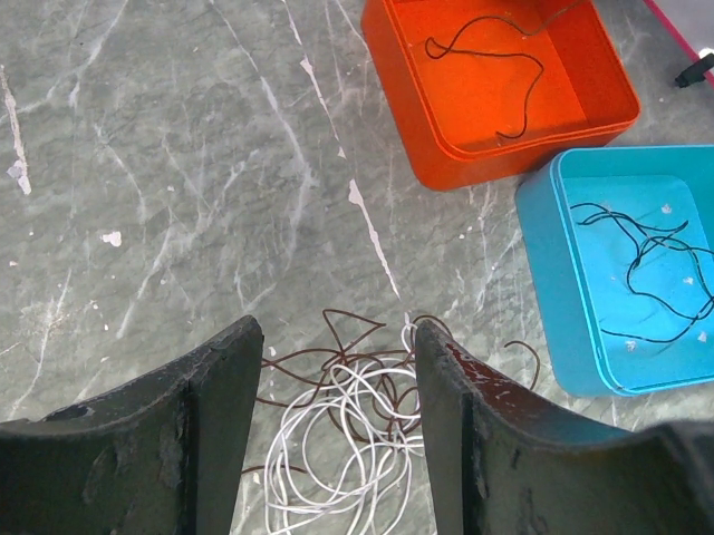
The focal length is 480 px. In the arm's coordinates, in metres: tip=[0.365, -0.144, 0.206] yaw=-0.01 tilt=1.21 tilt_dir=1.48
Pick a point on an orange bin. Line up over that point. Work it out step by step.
Orange bin: pixel (481, 134)
Going straight down, the gripper lands at: (292, 380)
Gap right in the picture ≈ 0.151 m
Gap up in the picture ≈ 0.212 m
Picture right, in the arm's axes = (cos(yaw), sin(yaw)) = (cos(-0.01), sin(-0.01)) = (1.000, -0.010)
Picture up, in the arm's axes = (-sin(yaw), cos(yaw)) = (0.010, 1.000)
Move = gap right · picture right + gap up · picture up = 0.151 · (1.000, -0.010) + 0.212 · (0.010, 1.000) = (0.153, 0.210) m
Target = tip + move = (0.365, -0.144) + (0.153, 0.210) = (0.518, 0.066) m
Distance to move = √(0.153² + 0.210²) = 0.260 m
Already lined up (within 0.02 m)? 0.260 ≥ 0.02, so no
